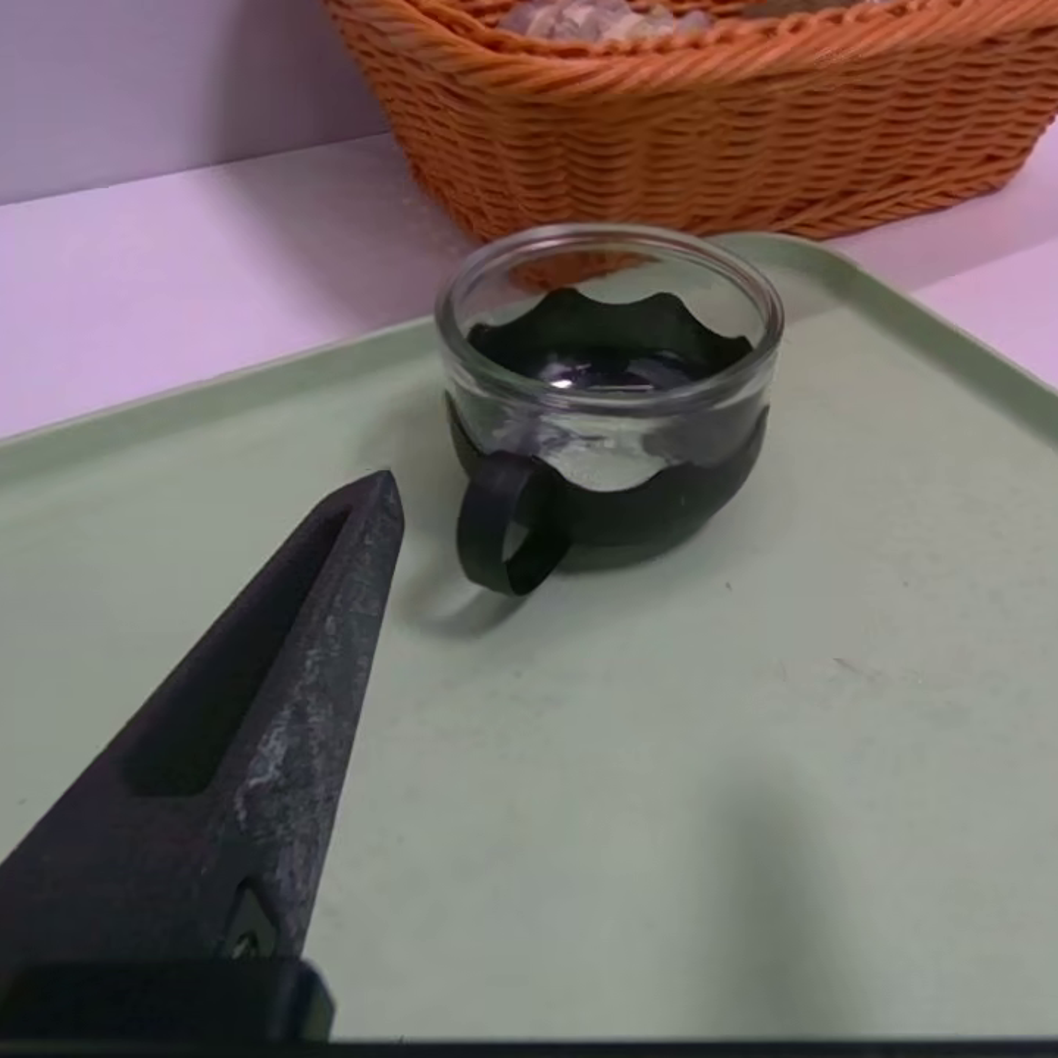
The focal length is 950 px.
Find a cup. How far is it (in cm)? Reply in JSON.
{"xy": [612, 396], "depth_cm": 18.9}
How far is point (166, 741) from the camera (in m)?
0.078
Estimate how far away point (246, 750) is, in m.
0.076
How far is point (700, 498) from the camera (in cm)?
21.4
